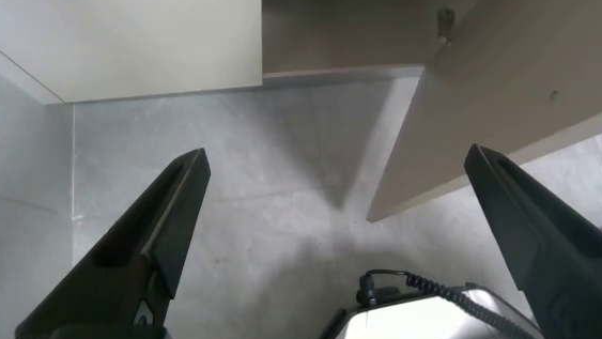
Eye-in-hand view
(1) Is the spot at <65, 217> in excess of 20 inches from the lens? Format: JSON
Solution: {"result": true}
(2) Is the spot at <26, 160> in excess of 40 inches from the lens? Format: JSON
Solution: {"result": false}
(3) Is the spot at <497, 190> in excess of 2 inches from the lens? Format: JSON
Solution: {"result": true}
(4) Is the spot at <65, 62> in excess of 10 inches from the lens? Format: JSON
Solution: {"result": true}
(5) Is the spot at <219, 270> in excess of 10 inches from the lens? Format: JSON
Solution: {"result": true}
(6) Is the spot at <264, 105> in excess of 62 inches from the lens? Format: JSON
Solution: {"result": false}
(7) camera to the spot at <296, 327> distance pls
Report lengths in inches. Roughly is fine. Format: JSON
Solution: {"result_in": 28}
